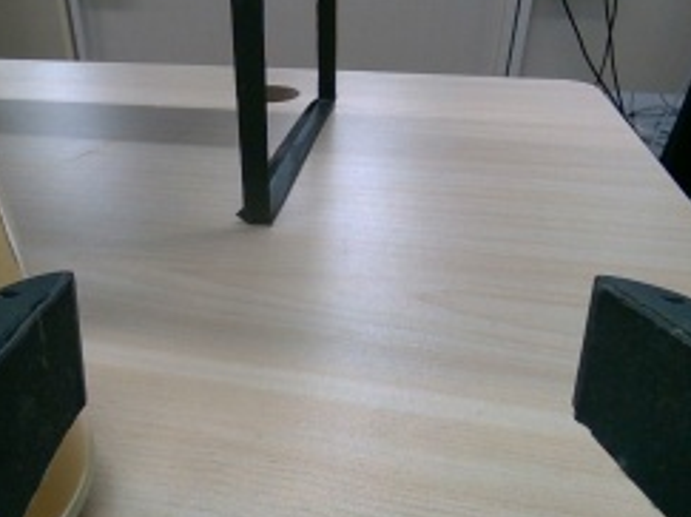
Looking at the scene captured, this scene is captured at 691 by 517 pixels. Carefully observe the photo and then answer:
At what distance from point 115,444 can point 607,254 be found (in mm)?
242

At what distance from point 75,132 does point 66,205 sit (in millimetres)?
133

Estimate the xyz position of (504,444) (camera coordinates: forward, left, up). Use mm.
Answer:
(201, -49, -58)

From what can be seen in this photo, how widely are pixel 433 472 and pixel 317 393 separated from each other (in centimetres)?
4.8

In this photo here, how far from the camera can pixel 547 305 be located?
0.891 feet

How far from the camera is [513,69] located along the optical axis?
5.034 feet

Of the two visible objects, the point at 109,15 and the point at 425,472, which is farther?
the point at 109,15

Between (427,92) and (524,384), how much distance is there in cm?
37.8

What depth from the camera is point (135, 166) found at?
39.9 cm

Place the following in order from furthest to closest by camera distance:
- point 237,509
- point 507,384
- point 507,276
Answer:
point 507,276 → point 507,384 → point 237,509

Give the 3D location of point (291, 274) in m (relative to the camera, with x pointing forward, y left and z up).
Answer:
(0.287, 0.026, -0.007)

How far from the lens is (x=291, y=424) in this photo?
20.2cm

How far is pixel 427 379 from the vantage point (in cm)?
22.5

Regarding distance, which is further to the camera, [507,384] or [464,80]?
[464,80]

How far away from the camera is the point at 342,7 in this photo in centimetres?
150.4

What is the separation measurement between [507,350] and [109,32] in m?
1.670

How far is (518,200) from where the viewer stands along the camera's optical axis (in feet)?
1.193

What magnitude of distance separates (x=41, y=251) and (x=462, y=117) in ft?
1.074

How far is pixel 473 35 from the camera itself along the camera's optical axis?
150.4 cm

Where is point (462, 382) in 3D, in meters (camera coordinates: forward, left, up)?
(0.225, -0.040, -0.044)

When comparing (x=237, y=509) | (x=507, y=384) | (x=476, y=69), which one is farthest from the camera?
(x=476, y=69)

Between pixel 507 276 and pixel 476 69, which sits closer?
pixel 507 276

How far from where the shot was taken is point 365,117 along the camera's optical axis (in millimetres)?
489
